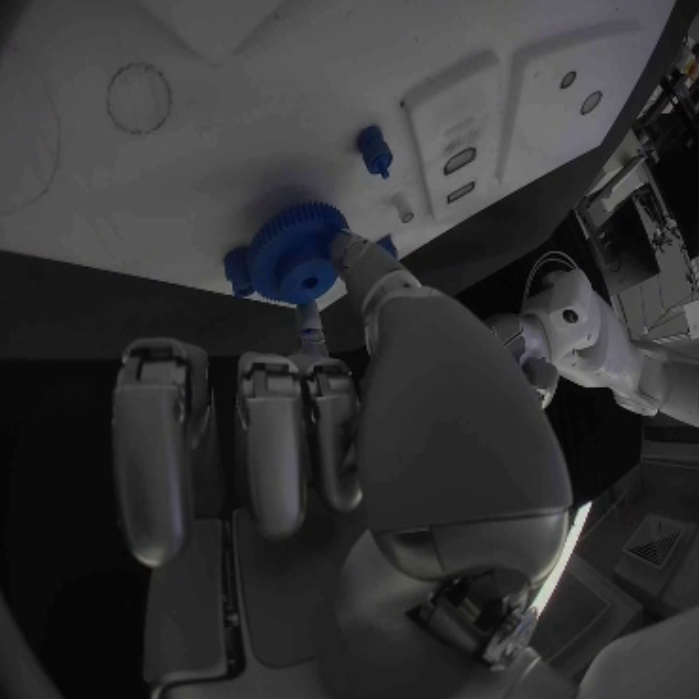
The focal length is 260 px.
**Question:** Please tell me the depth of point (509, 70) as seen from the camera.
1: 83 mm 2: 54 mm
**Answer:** 1

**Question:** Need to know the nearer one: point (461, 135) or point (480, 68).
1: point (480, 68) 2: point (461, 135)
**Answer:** 1

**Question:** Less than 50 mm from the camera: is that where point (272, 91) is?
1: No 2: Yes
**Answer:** 1

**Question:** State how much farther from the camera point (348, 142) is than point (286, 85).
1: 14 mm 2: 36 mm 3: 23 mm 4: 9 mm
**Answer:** 2

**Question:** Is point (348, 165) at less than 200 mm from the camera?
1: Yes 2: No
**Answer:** 1

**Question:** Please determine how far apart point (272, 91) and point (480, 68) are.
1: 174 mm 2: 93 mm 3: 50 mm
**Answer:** 2

